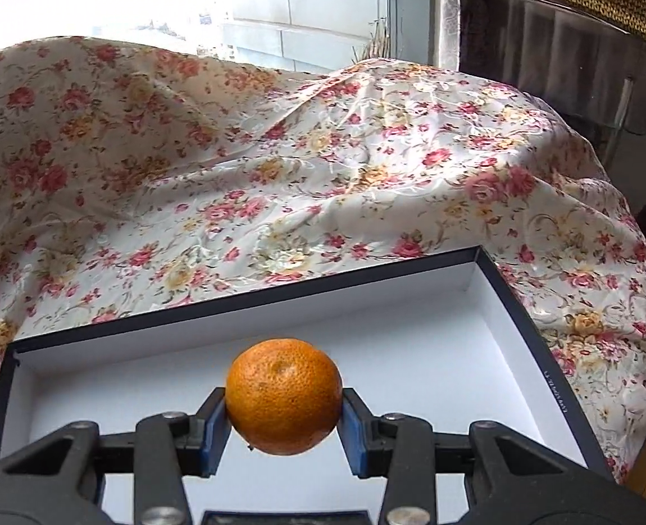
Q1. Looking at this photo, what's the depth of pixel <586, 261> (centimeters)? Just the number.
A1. 30.5

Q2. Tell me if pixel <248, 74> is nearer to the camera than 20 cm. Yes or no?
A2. no

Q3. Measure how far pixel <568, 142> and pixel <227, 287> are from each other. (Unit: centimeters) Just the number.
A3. 37.1

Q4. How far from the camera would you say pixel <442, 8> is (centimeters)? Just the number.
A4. 62.1

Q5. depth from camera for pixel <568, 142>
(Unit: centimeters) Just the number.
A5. 37.7

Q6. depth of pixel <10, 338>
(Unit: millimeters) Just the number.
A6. 271

